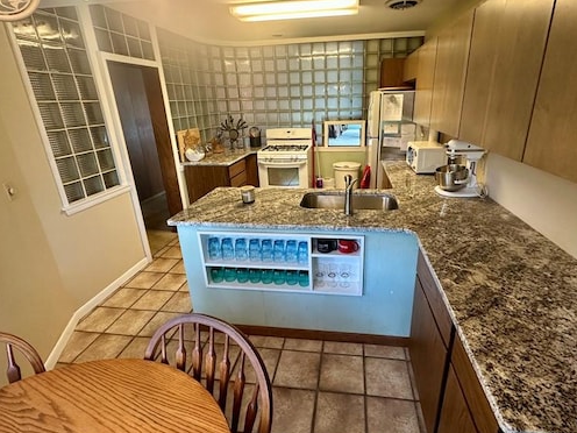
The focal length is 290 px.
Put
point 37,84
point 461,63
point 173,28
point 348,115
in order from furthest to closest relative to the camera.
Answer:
point 348,115 → point 173,28 → point 37,84 → point 461,63

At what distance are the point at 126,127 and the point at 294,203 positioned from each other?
3.87m

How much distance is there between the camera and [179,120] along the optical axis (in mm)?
3764

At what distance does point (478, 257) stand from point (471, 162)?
3.69 ft

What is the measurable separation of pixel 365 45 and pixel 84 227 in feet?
13.3

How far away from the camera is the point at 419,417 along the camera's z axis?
59.4 inches

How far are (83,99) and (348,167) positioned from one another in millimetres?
3225

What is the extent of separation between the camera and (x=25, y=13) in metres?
1.00

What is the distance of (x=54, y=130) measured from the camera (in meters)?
2.22

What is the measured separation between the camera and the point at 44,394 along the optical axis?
100cm

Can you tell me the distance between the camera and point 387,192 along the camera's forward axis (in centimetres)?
219

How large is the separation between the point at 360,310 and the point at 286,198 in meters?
0.91

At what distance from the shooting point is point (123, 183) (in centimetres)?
287

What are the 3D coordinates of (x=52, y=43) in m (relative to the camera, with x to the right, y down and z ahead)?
(-1.69, -1.26, 2.19)

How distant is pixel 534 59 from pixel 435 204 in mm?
1025

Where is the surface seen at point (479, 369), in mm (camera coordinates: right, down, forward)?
(510, 403, 753)

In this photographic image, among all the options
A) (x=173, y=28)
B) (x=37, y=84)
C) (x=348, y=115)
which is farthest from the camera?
(x=348, y=115)

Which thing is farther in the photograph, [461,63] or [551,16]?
[461,63]

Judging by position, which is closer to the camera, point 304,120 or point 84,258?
point 84,258

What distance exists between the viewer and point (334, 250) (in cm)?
186

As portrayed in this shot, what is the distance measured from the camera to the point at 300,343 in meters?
2.02

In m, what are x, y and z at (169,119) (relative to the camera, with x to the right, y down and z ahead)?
(-1.38, -1.15, 3.50)

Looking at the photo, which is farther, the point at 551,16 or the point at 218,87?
the point at 218,87
